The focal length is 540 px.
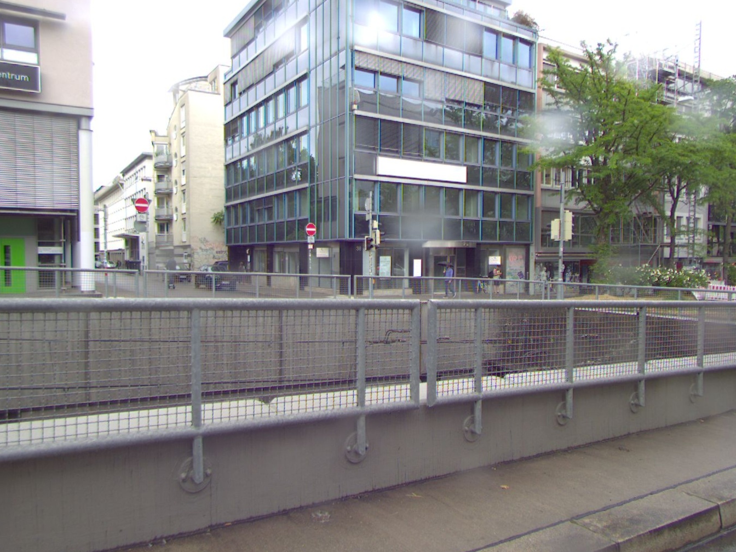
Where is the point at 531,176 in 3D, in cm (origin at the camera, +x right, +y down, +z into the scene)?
(1052, -622, 3616)

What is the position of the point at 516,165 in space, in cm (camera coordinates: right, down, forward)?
(925, -667, 3495)

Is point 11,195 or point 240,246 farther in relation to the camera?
point 240,246

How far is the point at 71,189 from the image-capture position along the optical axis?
19.7 meters

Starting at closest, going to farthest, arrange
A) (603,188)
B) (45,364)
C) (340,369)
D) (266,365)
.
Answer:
(45,364)
(266,365)
(340,369)
(603,188)

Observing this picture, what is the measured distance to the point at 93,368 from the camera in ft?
31.2

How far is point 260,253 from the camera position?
38.3m

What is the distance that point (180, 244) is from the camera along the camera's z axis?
5407 cm

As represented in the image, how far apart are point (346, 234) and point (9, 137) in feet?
49.6

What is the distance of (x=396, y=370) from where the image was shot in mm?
13748

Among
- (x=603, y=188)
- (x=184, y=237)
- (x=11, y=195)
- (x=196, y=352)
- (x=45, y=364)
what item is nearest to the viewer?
(x=45, y=364)

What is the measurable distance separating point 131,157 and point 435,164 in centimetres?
5719

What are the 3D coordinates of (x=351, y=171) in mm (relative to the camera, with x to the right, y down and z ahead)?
(-849, -5061, 27261)

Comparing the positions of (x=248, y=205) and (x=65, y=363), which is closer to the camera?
(x=65, y=363)

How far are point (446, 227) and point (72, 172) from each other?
19925 millimetres

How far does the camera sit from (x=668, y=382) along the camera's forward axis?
17.4 ft

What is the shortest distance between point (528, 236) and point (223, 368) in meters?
28.6

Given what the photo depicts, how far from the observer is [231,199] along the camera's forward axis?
131 ft

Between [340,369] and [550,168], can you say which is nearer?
[340,369]

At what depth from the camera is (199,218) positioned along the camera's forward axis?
52.1m

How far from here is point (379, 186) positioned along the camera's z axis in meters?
32.9

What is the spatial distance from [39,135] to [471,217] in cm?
2282

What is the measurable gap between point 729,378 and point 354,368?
26.8ft
